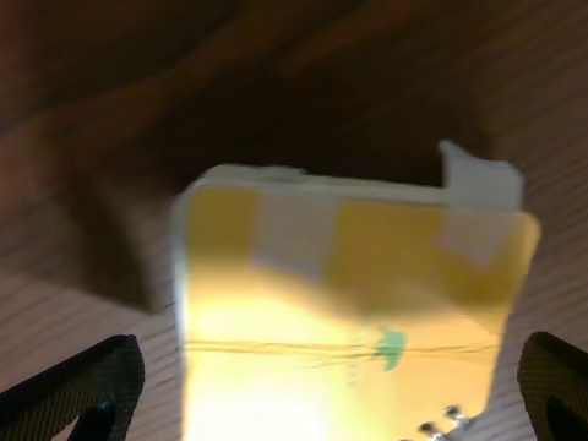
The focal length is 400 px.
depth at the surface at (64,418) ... 7.4 cm.
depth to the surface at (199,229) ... 8.8 cm.
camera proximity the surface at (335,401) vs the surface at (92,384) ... The surface at (92,384).
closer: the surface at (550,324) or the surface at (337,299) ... The surface at (337,299).
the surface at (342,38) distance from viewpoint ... 9.1 cm.
